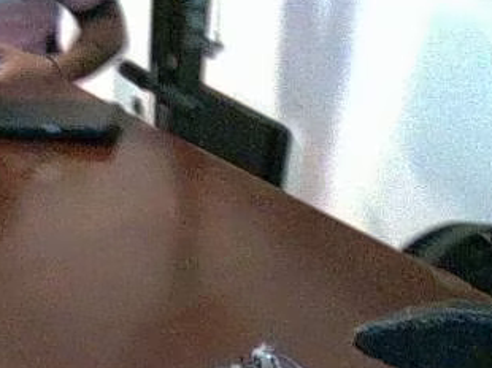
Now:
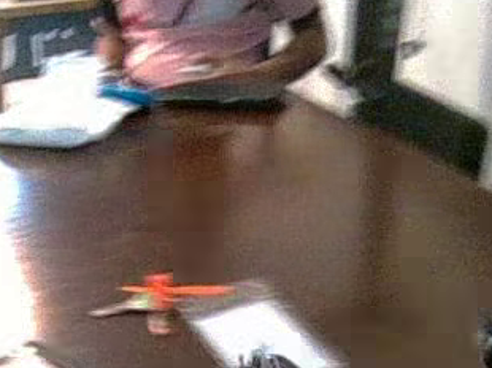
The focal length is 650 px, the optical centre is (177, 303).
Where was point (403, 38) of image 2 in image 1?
[208, 38]
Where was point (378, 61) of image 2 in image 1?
[183, 62]
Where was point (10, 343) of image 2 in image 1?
out of view
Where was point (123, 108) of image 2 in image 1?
out of view
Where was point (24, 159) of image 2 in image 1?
out of view
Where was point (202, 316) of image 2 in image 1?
out of view
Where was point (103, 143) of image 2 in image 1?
out of view
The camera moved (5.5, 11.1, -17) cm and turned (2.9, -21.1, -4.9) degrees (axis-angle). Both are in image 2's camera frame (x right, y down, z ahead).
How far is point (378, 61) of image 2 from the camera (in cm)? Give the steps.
In image 1: (183, 62)
Lens distortion: small
Without the rotation = (183, 62) rotated by (-2.9, 21.1, 4.9) degrees = (453, 93)
Disparity in x = 453 - 378 = 75 px
Pixels from centre = 453 - 177 = 276 px
Depth = (focal length * move right - pixels from centre * move ahead) / disparity = (650 * 5.5 - 276 * (-17)) / 75 = (3575 - (-4692)) / 75 = 8267 / 75 = 110.2 cm
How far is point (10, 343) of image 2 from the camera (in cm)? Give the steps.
In image 1: out of view, so can't triangulate
Depth ≈ 39.4 cm
